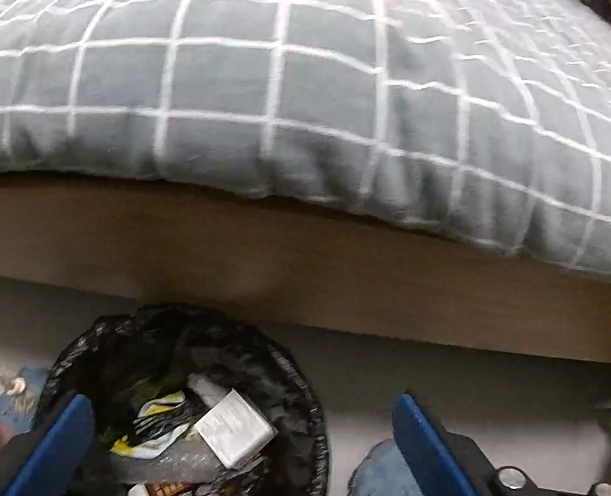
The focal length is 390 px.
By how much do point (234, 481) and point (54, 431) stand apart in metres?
0.45

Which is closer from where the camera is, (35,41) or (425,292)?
(35,41)

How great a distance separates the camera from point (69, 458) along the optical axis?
0.255 feet

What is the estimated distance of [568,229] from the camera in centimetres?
18.5

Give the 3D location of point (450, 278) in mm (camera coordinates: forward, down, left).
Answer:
(272, 20, -108)

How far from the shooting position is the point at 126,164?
0.567ft

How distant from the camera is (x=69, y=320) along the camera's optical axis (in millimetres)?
565

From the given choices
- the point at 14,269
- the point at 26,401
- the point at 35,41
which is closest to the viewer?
the point at 26,401

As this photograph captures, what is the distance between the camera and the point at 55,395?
0.954 feet

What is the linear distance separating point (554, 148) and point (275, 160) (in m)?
0.15

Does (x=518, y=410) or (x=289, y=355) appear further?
(x=518, y=410)

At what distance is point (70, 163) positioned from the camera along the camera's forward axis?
17.4 centimetres

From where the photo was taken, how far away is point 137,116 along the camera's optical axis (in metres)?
0.16

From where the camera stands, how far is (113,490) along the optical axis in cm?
35.6

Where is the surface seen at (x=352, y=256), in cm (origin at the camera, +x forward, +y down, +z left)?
(26.2, 0.6, -3.2)

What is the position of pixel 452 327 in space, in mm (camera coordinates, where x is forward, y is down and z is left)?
(341, 70, -140)

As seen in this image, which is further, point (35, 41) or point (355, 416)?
point (355, 416)

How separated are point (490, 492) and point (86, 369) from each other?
1.207ft

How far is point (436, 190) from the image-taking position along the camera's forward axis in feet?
0.59

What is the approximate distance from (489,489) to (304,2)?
0.684ft

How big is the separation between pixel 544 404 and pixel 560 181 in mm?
623

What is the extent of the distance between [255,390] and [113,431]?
183 mm

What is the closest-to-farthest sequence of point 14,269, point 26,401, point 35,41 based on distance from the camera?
point 26,401 < point 35,41 < point 14,269
